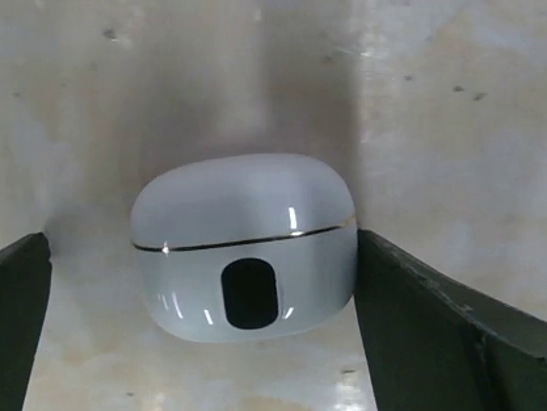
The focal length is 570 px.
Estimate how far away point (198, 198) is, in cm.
12.8
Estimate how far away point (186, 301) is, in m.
0.132
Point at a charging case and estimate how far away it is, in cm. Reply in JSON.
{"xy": [243, 219], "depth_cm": 12.7}
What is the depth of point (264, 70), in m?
0.138
